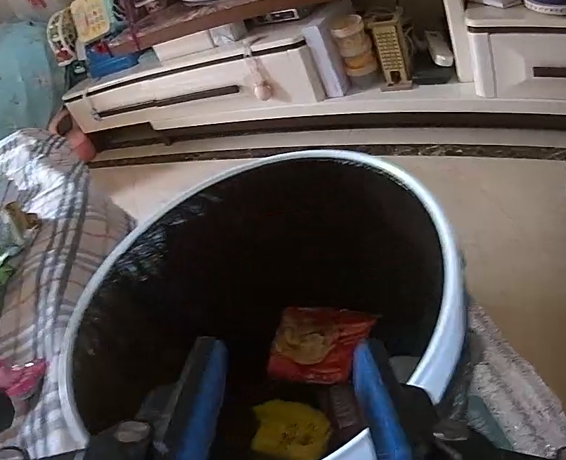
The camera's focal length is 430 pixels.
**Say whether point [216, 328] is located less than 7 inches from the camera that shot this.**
No

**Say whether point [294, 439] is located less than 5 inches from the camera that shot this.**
No

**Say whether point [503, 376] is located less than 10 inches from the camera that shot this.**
No

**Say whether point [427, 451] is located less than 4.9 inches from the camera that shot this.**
Yes

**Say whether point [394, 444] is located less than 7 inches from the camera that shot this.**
Yes

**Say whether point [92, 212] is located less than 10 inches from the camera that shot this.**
No

